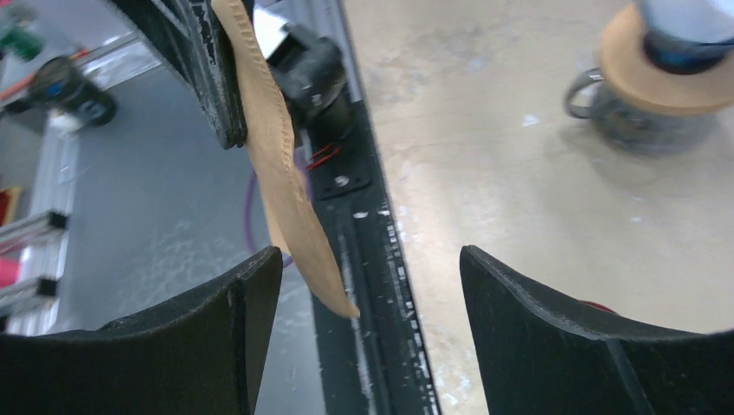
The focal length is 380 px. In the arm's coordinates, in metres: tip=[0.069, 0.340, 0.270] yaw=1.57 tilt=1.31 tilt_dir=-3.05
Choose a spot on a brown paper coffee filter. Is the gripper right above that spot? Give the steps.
Brown paper coffee filter: pixel (294, 225)
Going straight down, the gripper lands at: (452, 324)
Gap right in the picture ≈ -0.013 m
Gap up in the picture ≈ 0.000 m
Picture right, in the arm's axes = (cos(yaw), sin(yaw)) = (cos(1.57), sin(1.57)) = (0.001, 1.000)
Picture up, in the arm's axes = (-sin(yaw), cos(yaw)) = (-1.000, 0.001)
Move = gap right * picture right + gap up * picture up = -0.013 * (0.001, 1.000) + 0.000 * (-1.000, 0.001) = (0.000, -0.013) m
Target = tip + move = (0.069, 0.340) + (0.000, -0.013) = (0.069, 0.327) m
Length of the move = sqrt(0.000^2 + (-0.013)^2) = 0.013 m
Lined up (within 0.02 m)? 0.013 < 0.02, so yes
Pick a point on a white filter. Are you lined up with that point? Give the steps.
White filter: pixel (697, 21)
Going straight down, the gripper lands at: (452, 324)
Gap right in the picture ≈ 0.189 m
Gap up in the picture ≈ 0.162 m
Picture right, in the arm's axes = (cos(yaw), sin(yaw)) = (cos(1.57), sin(1.57)) = (0.001, 1.000)
Picture up, in the arm's axes = (-sin(yaw), cos(yaw)) = (-1.000, 0.001)
Move = gap right * picture right + gap up * picture up = 0.189 * (0.001, 1.000) + 0.162 * (-1.000, 0.001) = (-0.162, 0.189) m
Target = tip + move = (0.069, 0.340) + (-0.162, 0.189) = (-0.093, 0.529) m
Length of the move = sqrt((-0.162)^2 + 0.189^2) = 0.249 m
Lined up (within 0.02 m)? 0.249 >= 0.02, so no
